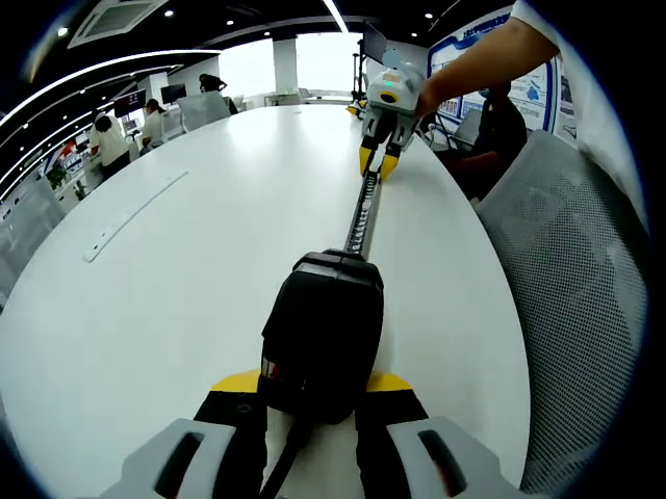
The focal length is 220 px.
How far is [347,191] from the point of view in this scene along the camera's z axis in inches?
12.25

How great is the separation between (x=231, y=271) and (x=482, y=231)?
32.7 cm

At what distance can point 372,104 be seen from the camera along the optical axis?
11.15 inches

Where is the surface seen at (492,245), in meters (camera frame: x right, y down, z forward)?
(0.230, -0.023, 0.235)

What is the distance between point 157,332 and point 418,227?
12.01 inches

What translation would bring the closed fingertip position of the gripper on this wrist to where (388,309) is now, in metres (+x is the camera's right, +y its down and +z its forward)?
(0.051, -0.020, 0.059)

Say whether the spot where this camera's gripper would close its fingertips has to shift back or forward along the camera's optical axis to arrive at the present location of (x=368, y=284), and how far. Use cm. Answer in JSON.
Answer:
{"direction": "back", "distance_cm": 3.4}

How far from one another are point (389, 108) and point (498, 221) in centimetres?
24.4

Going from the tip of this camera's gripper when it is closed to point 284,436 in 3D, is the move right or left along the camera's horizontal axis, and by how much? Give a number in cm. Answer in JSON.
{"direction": "left", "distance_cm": 2.8}

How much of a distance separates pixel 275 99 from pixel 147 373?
5.393 metres

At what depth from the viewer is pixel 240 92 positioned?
12.829 feet

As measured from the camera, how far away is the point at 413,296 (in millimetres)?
183

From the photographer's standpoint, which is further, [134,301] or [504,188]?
[504,188]

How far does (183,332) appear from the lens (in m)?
0.154

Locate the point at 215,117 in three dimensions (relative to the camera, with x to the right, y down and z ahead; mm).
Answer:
(-790, -1072, 1242)

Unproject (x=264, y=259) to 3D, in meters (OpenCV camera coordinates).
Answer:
(-0.057, -0.003, 0.214)

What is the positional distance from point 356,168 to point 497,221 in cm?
26.1

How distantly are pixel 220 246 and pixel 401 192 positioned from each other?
0.267m

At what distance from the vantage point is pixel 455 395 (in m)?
0.119

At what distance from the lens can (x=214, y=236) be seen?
0.786 feet

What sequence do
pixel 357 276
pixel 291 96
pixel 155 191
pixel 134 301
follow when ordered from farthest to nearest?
pixel 291 96 → pixel 155 191 → pixel 134 301 → pixel 357 276

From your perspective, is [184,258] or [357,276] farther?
[184,258]

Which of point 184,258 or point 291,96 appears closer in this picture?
point 184,258

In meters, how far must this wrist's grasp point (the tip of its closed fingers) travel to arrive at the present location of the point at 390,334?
0.065

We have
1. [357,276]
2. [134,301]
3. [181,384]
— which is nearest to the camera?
[357,276]

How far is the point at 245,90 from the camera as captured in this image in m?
3.904

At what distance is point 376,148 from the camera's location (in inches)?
12.53
